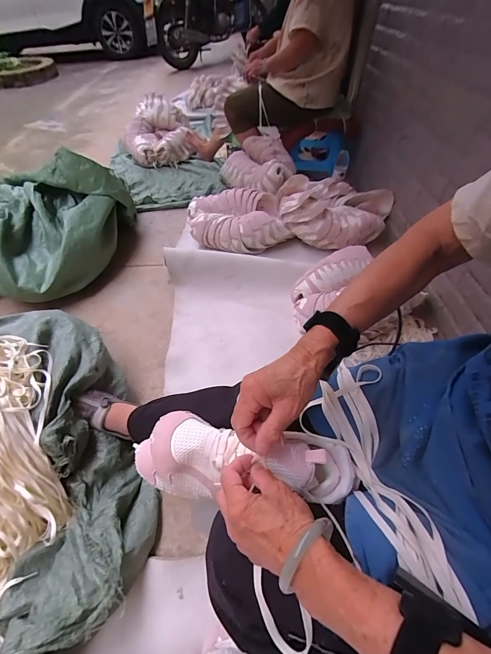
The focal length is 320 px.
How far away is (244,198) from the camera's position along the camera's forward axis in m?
1.365

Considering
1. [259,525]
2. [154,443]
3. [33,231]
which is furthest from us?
[33,231]

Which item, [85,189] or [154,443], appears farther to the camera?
[85,189]

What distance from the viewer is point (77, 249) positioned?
1.061 metres

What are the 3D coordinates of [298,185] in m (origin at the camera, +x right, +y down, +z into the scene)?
(0.216, -0.574, 1.281)

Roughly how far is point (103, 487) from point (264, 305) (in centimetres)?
68.2

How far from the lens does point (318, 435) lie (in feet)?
1.343

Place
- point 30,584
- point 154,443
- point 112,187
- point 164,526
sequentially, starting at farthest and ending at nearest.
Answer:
1. point 112,187
2. point 164,526
3. point 30,584
4. point 154,443

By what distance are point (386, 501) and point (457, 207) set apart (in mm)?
321

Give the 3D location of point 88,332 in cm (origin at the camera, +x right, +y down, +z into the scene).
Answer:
(-39.6, 1.5, 79.4)

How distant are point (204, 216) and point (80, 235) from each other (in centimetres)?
45.7

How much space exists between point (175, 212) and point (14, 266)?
2.519 ft

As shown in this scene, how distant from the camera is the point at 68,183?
1.166 m

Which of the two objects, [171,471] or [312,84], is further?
[312,84]

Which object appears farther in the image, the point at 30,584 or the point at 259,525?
the point at 30,584

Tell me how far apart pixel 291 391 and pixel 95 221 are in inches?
43.61

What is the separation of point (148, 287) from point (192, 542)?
32.65 inches

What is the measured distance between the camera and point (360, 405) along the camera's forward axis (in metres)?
0.417

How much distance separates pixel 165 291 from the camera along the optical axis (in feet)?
3.851

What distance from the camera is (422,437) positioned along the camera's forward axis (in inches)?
14.36

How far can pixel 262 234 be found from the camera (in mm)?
1220

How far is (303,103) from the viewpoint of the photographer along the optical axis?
56.93 inches

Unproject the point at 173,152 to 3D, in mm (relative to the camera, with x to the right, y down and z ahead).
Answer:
(-447, -1081, 1958)
